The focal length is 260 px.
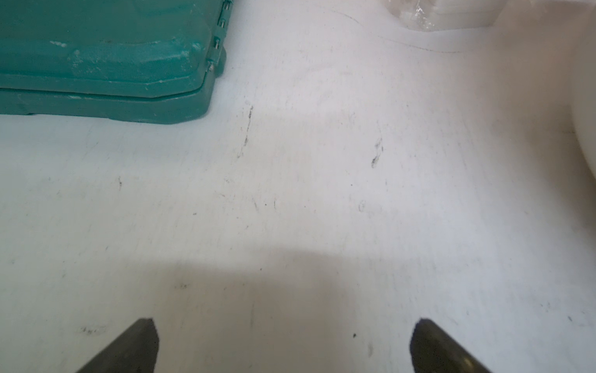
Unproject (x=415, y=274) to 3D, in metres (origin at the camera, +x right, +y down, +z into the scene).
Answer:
(0.065, 0.046, 0.150)

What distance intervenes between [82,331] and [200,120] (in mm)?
135

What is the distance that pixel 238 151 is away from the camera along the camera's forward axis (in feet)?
0.589

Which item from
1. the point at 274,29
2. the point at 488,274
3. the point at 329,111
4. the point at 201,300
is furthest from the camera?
the point at 274,29

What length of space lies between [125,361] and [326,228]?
110 mm

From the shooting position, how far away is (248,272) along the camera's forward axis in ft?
0.465

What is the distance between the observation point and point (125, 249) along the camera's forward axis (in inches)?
5.56

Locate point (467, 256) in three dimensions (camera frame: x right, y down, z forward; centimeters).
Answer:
(9.8, 3.8, 15.7)

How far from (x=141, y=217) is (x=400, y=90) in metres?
0.214

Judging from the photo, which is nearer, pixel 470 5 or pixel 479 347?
pixel 479 347

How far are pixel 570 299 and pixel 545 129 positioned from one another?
4.98 inches

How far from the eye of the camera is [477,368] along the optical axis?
0.244ft

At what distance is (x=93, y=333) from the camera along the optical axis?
4.78 inches

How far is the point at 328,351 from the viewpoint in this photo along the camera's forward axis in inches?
5.03

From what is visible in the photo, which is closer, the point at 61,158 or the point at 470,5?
the point at 61,158

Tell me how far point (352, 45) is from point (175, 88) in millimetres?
171

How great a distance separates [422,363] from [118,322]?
0.135m

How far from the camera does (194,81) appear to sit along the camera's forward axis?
0.525 feet

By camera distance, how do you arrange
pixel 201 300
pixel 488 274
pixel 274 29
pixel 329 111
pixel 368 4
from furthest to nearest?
pixel 368 4 → pixel 274 29 → pixel 329 111 → pixel 488 274 → pixel 201 300

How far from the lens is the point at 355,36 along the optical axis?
25.6cm

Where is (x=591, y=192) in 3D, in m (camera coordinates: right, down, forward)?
(0.200, 0.003, 0.188)

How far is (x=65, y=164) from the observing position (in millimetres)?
163
